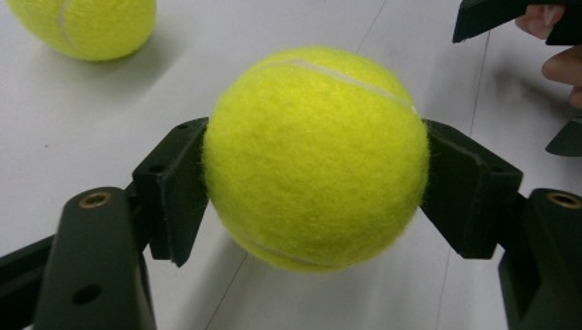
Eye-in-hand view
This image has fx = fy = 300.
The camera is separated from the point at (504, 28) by 10.8 in.
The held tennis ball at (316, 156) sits 2.7 in from the camera.
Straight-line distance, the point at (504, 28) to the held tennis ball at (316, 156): 12.2 in.
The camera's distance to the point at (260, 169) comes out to 2.9 in.
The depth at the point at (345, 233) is 2.8 in.
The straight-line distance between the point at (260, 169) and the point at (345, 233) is 1.0 in.
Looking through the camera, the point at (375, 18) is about 9.7 in away.
